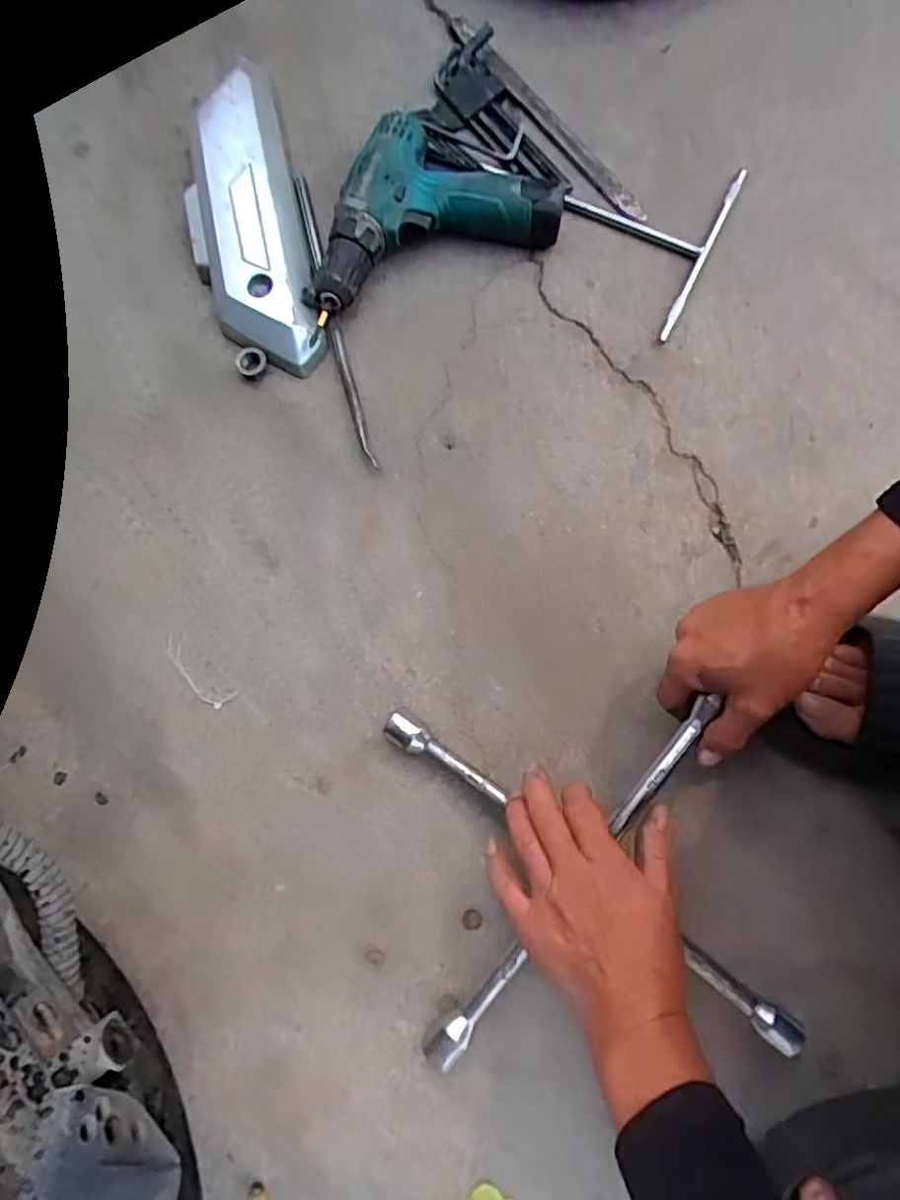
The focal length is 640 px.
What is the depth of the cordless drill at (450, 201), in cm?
55.9
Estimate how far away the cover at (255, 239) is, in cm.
56.6
